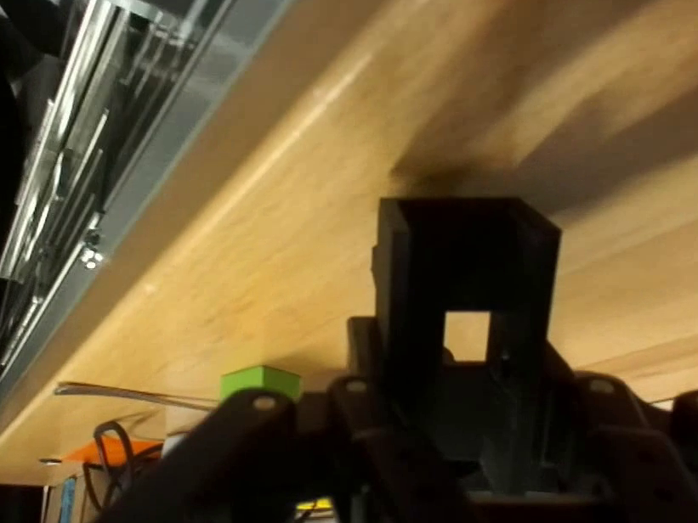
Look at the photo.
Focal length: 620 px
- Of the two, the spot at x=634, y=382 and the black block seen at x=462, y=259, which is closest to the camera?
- The black block seen at x=462, y=259.
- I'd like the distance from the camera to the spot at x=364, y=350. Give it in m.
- 0.146 m.
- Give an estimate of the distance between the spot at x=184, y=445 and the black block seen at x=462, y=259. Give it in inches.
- 2.9 in.
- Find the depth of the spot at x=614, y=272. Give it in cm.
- 21.3 cm.
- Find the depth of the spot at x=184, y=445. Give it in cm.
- 10.5 cm.
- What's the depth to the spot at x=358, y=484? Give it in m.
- 0.097 m.
